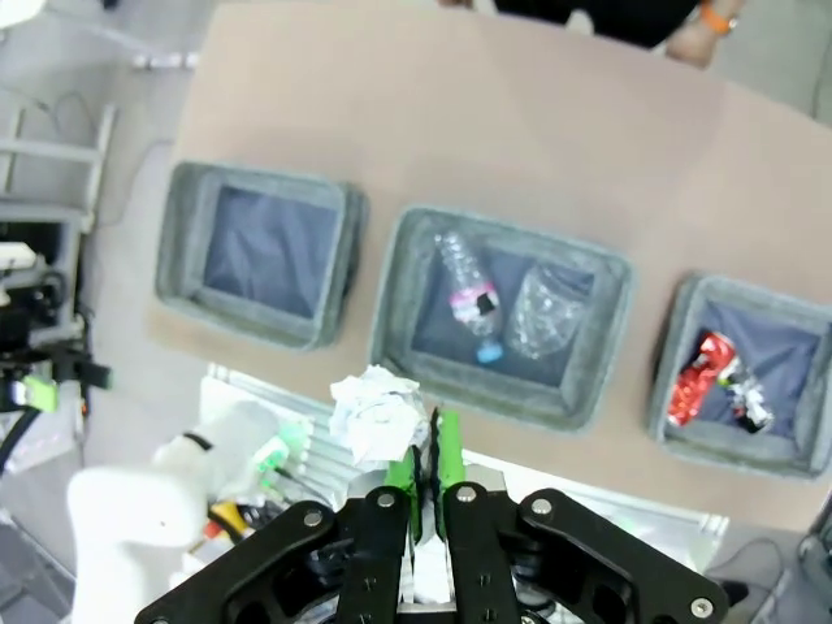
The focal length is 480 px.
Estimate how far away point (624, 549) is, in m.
0.082
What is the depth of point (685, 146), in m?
0.521
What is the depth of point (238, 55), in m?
0.649
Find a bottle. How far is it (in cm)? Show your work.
Position in the image: (475, 302)
Edge pixels: (450, 230), (494, 361)
Size in the image = √((494 - 450)² + (361 - 230)²) = 138 px
Actual size ≈ 16.9 cm
Distance = focal length · actual size / size in the image = 480 · 16.9 / 138 = 58.8 cm
